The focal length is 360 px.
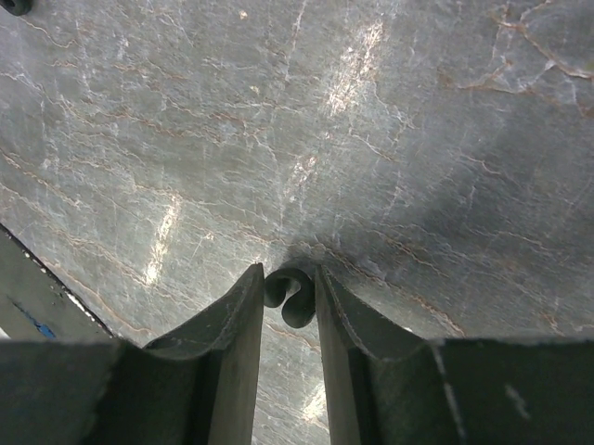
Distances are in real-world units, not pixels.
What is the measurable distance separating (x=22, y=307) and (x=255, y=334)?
0.920 ft

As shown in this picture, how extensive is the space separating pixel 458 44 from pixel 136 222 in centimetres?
17.2

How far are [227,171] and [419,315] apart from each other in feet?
0.322

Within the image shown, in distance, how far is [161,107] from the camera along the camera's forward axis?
0.539 feet

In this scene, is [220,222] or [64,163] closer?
[220,222]

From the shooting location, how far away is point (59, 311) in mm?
271

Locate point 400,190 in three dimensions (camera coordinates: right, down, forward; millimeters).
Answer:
(37, -11, 126)

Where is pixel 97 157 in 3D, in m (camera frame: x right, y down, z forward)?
(-0.107, -0.036, 0.196)

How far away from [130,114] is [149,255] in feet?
0.249

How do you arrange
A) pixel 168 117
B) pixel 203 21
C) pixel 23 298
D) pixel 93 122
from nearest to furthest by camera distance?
pixel 203 21, pixel 168 117, pixel 93 122, pixel 23 298

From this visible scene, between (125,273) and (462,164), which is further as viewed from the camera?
(125,273)

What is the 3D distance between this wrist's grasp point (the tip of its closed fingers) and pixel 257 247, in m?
0.023

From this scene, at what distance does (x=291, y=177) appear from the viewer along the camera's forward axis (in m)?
0.145

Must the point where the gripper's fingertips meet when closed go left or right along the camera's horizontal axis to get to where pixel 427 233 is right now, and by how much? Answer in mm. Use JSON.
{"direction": "right", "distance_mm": 48}

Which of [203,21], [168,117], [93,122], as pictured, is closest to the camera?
[203,21]

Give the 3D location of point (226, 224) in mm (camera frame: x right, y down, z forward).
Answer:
(-32, 1, 168)

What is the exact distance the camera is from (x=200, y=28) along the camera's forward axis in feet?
0.466

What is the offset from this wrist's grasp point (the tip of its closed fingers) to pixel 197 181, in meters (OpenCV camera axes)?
(-0.044, -0.040, 0.019)

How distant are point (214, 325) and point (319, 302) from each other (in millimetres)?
49

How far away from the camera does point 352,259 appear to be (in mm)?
144

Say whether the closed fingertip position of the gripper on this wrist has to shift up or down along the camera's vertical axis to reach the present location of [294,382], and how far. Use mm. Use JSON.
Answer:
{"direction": "down", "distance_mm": 59}

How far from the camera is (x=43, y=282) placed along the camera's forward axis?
0.270 meters

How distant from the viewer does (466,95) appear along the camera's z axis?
10.8 cm

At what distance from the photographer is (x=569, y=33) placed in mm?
93

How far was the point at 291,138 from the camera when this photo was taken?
0.457 feet

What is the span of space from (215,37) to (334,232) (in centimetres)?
8.9

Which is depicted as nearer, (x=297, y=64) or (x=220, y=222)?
(x=297, y=64)
